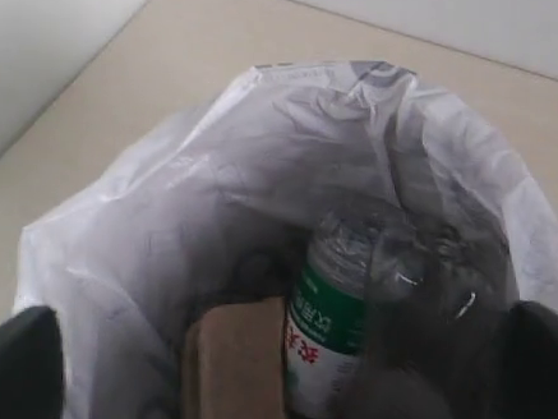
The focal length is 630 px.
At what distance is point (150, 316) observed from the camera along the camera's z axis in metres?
0.378

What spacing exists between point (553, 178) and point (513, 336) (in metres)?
0.433

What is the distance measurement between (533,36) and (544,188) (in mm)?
123

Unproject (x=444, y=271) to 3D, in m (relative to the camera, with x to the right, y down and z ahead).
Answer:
(0.076, 0.028, 0.289)

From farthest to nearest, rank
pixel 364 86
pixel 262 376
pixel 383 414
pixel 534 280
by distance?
1. pixel 262 376
2. pixel 383 414
3. pixel 364 86
4. pixel 534 280

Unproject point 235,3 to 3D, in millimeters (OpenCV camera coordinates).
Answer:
(-51, -244, 735)

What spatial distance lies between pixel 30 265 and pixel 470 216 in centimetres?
20.3

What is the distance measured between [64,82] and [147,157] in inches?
18.53

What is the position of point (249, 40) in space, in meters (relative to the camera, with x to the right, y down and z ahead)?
(-0.033, -0.188, 0.692)

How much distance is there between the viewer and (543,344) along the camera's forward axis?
0.097 m

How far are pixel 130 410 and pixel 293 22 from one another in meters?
0.462

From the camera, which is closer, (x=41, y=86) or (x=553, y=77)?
(x=553, y=77)

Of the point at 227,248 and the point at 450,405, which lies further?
the point at 227,248

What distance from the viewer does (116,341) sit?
354mm

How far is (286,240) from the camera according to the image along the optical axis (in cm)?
41.6

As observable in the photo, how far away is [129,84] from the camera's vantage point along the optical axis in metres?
0.728

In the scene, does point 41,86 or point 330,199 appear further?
point 41,86

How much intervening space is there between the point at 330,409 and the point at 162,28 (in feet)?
1.771

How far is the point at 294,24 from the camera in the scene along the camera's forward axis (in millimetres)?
679

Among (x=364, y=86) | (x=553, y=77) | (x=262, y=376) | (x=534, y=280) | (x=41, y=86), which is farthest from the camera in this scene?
(x=41, y=86)

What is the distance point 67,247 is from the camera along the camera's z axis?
0.316 meters

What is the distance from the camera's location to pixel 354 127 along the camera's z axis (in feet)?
1.054

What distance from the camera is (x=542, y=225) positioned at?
9.10 inches
